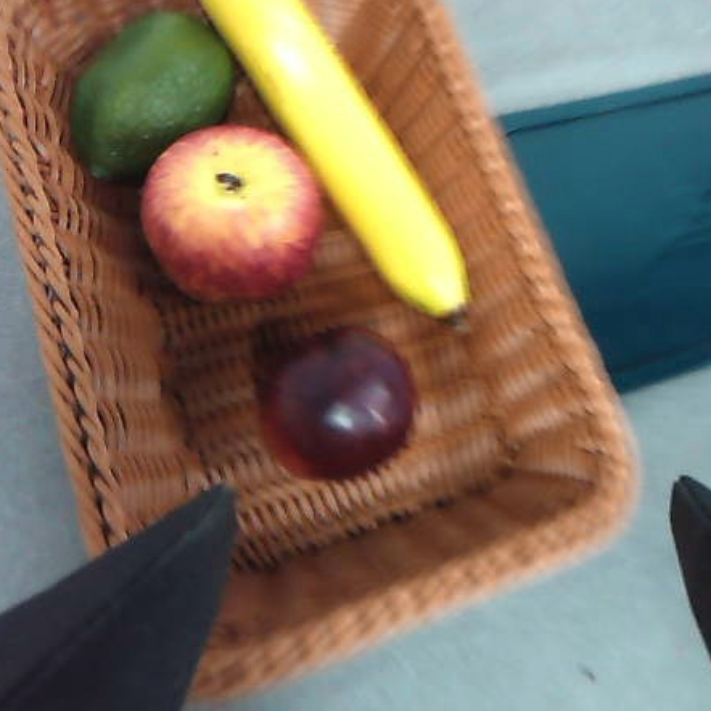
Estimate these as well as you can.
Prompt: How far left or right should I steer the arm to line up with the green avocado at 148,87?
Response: Left: 12.4 centimetres.

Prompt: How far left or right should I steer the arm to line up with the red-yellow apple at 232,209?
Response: Left: 8.4 centimetres.

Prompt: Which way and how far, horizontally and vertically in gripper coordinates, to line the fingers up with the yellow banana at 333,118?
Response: Left: 5.3 centimetres, up: 4.5 centimetres.

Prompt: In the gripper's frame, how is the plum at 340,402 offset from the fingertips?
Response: Left: 4.2 centimetres, down: 4.6 centimetres, forward: 13.0 centimetres.

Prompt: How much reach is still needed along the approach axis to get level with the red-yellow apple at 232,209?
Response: 16.3 centimetres.

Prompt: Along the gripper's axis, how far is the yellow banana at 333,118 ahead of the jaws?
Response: 21.9 centimetres.

